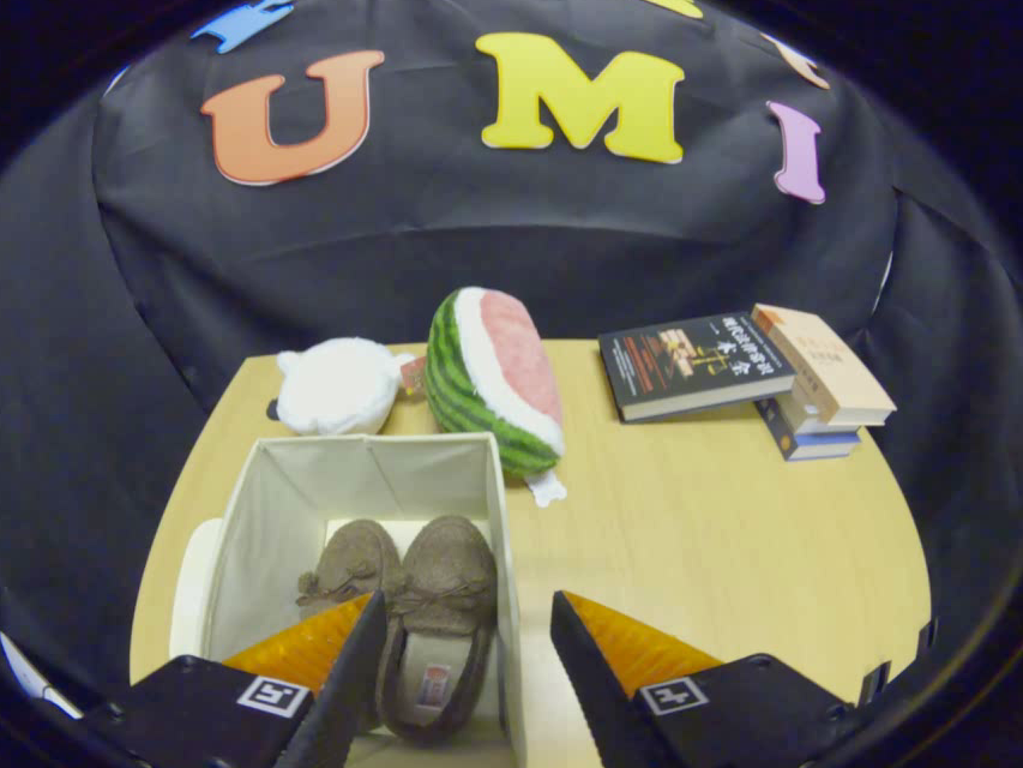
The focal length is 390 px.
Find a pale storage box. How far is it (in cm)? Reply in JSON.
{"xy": [319, 481], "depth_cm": 31.6}
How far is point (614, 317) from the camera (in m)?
0.710
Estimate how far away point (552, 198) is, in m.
0.524
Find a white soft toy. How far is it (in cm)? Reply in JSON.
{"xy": [341, 385], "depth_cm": 40.5}
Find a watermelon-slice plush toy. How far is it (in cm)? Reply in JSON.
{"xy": [489, 373], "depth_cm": 37.6}
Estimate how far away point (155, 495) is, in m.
0.621
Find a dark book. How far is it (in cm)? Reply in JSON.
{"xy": [692, 365], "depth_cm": 46.7}
